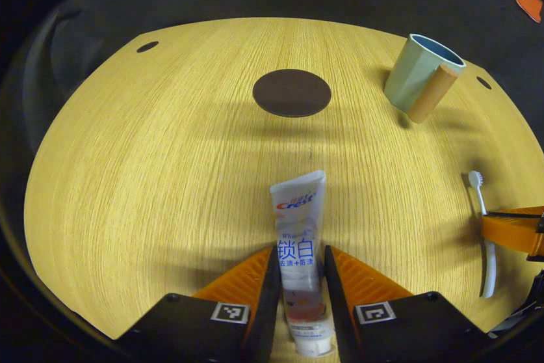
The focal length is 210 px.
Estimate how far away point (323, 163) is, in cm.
18.5
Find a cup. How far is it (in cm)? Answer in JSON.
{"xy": [421, 79], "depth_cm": 18.5}
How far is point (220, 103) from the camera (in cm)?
20.9
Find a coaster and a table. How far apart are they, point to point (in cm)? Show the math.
Coaster: pixel (292, 92), depth ≈ 22.5 cm
Table: pixel (147, 170), depth ≈ 16.0 cm
Gap in the image plane ≈ 17.3 cm
Depth gap = 22.5 - 16.0 = 6.5 cm
Straight-line distance = sqrt(gap in the image plane^2 + depth gap^2) = sqrt(17.3^2 + 6.5^2) = 18.5 cm
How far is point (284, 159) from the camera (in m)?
0.18
